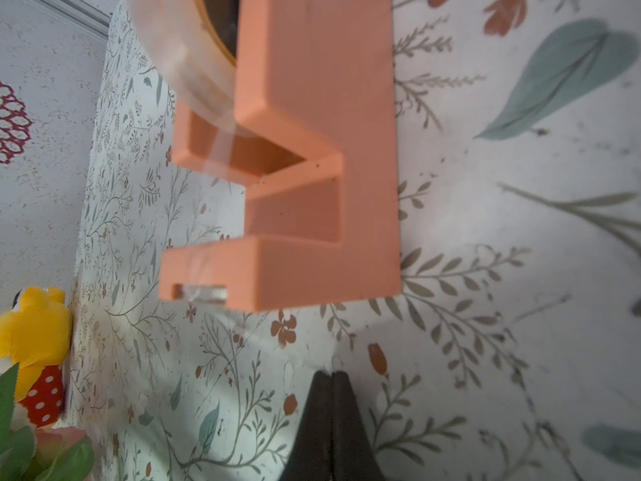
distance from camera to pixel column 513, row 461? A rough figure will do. 6cm
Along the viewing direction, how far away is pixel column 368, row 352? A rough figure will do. 9cm
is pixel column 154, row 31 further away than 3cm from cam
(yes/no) yes
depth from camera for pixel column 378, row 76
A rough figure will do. 9cm
